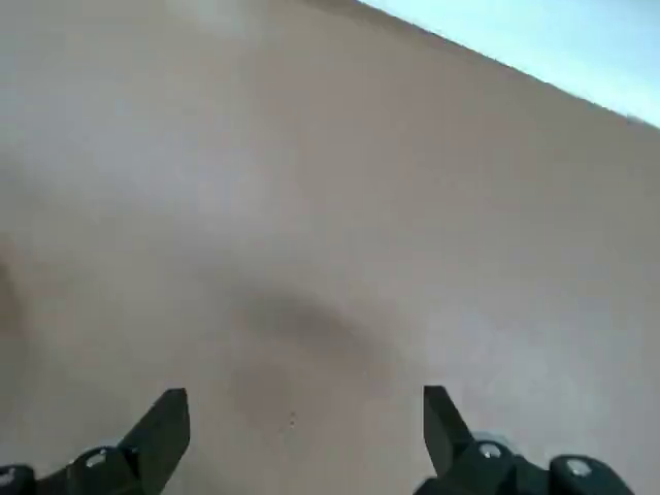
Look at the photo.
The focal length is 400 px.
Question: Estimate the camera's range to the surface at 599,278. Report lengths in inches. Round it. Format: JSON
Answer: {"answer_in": 13}

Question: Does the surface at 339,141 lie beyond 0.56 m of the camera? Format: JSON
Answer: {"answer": false}

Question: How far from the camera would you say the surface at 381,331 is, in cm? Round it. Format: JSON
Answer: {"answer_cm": 35}

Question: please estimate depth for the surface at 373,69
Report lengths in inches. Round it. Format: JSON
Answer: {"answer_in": 16}

